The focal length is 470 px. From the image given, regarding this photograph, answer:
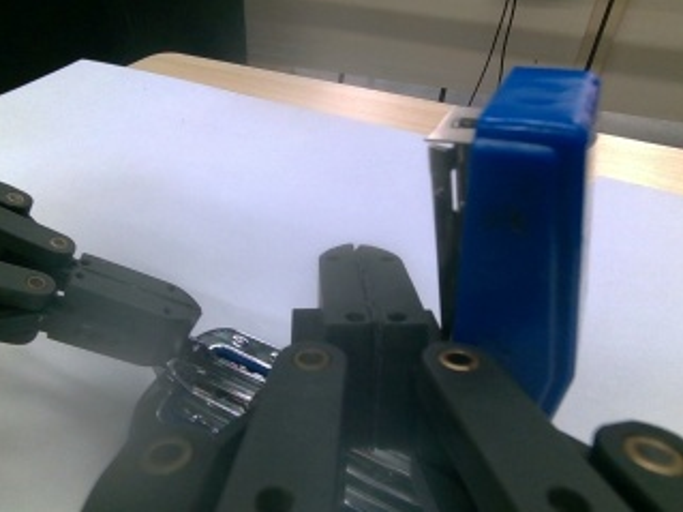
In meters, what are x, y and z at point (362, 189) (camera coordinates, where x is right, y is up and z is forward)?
(0.012, 0.039, 0.274)

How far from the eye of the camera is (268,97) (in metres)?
0.42

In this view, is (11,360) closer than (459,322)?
No

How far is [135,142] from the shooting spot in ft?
1.05

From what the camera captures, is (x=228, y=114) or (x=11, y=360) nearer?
(x=11, y=360)

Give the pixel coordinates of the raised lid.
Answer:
[519, 223]

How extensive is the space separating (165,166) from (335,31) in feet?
4.16

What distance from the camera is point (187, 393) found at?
15.0 cm

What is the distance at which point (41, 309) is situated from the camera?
0.400ft

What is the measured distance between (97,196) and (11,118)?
0.16 metres

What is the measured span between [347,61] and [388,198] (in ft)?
4.28

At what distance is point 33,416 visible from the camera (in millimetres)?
168

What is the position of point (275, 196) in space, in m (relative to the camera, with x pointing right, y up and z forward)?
(-0.039, 0.035, 0.271)

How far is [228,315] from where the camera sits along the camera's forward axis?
20.4cm

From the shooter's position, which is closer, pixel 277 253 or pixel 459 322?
pixel 459 322

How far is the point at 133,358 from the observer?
14.4cm

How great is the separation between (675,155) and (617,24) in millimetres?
1018

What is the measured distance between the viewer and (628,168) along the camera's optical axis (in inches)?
13.18
